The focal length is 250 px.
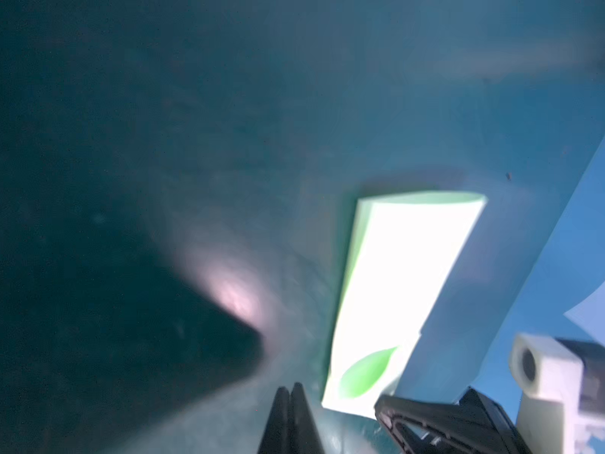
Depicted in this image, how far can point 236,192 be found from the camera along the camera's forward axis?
0.227 ft

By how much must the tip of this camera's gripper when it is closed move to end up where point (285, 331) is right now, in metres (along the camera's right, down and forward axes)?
(-0.001, -0.015, 0.011)

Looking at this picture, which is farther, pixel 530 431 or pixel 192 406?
pixel 530 431

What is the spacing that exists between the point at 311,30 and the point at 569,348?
0.227 metres

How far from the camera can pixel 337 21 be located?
7.0 cm

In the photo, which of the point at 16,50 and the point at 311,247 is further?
the point at 311,247

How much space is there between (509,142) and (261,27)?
0.196 meters

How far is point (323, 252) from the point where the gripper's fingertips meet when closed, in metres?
0.049

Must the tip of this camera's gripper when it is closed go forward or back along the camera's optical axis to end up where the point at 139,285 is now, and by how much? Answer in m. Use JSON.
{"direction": "back", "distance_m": 0.031}

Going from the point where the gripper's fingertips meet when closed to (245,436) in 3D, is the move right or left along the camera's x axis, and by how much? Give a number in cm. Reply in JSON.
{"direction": "left", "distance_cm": 2.0}

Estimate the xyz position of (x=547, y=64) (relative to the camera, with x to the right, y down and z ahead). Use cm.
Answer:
(15.7, -9.7, 17.7)

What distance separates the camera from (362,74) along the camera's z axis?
0.266 ft

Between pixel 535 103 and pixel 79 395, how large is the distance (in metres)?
0.280

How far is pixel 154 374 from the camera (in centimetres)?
7.0

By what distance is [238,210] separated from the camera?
7.1 cm

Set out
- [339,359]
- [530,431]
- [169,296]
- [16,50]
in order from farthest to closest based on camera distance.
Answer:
[530,431] > [339,359] > [169,296] > [16,50]

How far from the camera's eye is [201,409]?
0.286 feet

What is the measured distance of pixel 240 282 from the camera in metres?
0.080

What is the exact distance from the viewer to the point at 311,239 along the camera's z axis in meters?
0.093

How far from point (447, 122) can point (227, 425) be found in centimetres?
15.5

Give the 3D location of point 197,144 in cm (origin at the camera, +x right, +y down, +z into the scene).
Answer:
(-2.5, -1.8, 5.9)

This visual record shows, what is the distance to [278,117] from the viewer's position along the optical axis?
69 millimetres

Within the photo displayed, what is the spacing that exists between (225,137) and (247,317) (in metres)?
0.056

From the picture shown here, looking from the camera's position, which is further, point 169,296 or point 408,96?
point 408,96

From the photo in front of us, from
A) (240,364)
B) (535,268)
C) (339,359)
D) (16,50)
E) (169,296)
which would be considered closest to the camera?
(16,50)

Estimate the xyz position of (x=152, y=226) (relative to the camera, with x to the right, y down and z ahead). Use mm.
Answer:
(-36, 0, 59)
